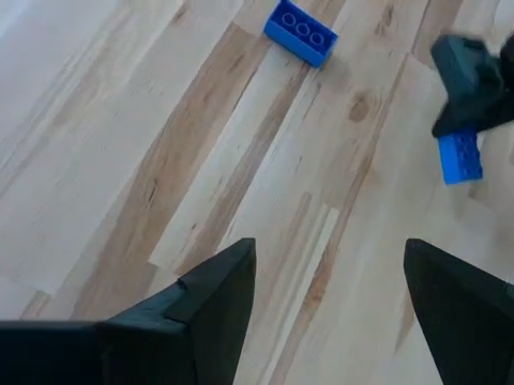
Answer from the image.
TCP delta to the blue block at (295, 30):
left 0.8 inches / up 3.6 inches / forward 10.5 inches
